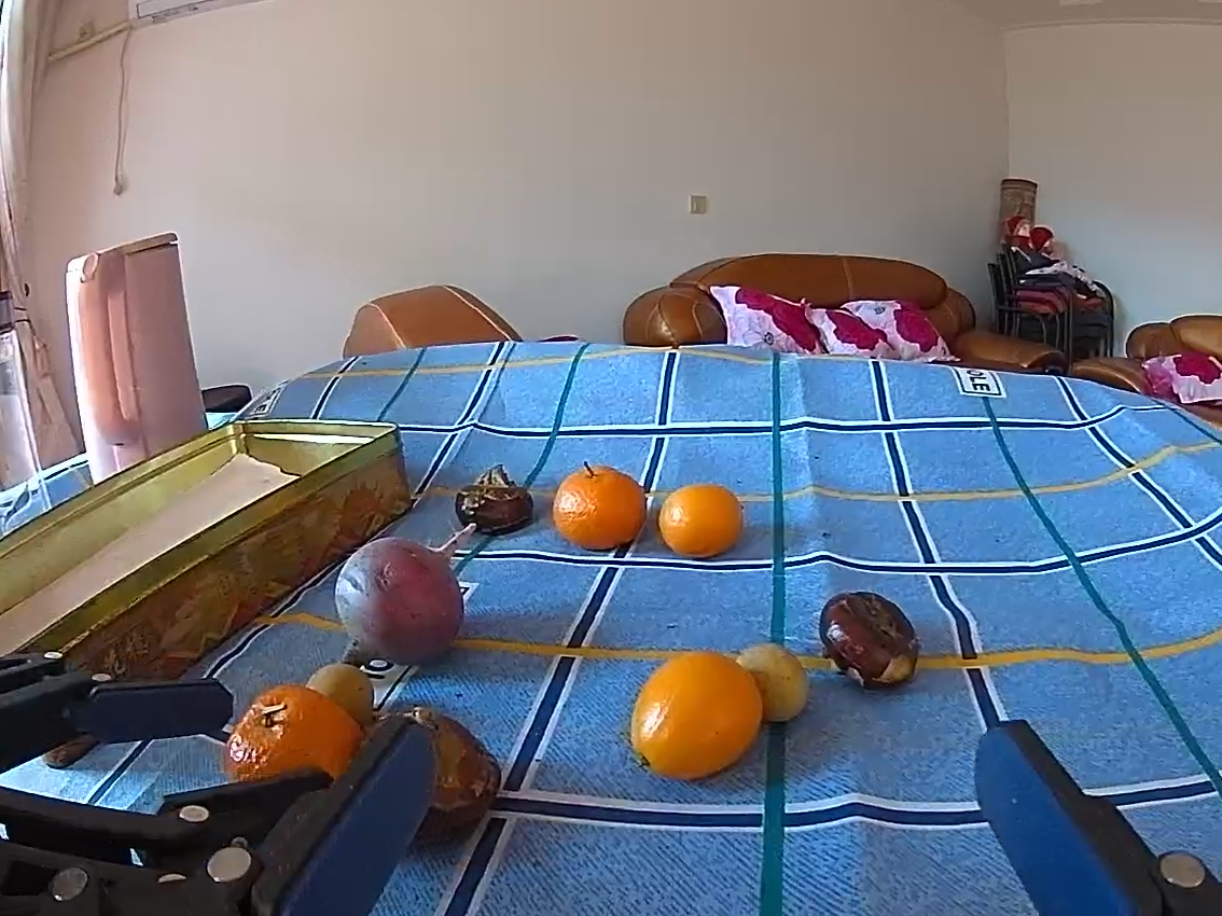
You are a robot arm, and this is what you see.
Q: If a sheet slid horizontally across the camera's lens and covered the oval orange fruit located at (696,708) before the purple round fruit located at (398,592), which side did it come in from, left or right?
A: right
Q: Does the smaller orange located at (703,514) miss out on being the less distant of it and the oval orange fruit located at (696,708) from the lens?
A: yes
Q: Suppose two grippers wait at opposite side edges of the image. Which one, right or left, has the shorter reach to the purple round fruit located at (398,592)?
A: left
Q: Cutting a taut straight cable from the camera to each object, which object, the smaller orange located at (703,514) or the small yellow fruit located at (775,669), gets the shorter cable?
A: the small yellow fruit
